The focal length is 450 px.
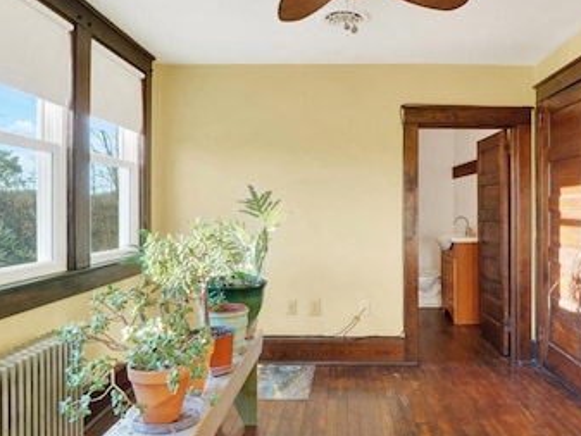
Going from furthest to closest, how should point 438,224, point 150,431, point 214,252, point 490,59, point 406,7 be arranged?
point 438,224 > point 490,59 > point 406,7 > point 214,252 > point 150,431

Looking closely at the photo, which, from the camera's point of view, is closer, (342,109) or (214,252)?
(214,252)

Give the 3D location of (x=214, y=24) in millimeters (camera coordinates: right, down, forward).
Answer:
(-461, -1248, 2990)

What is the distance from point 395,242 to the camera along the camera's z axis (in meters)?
3.64

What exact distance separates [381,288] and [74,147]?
7.79 ft

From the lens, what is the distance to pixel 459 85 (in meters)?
3.54

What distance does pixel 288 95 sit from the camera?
3749mm

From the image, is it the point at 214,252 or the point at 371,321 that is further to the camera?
the point at 371,321

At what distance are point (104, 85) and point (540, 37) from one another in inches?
116

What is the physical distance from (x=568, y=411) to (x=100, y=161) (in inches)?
135

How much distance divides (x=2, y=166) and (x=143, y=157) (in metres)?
1.40

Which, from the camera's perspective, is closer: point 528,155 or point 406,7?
point 406,7

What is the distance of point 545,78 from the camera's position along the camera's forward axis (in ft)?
10.6

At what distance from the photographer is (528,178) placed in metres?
3.45

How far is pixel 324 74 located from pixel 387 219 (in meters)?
1.30

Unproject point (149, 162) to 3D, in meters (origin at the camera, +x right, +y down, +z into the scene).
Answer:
(-1.08, -0.44, 3.76)

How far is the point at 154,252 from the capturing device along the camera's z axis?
186 centimetres

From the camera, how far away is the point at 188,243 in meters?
1.93

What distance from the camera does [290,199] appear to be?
3764mm

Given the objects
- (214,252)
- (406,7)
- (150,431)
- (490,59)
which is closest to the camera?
(150,431)

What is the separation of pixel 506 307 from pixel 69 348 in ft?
10.4

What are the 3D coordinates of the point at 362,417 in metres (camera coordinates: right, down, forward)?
(0.46, 1.22, 2.73)

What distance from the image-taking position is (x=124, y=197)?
363 cm
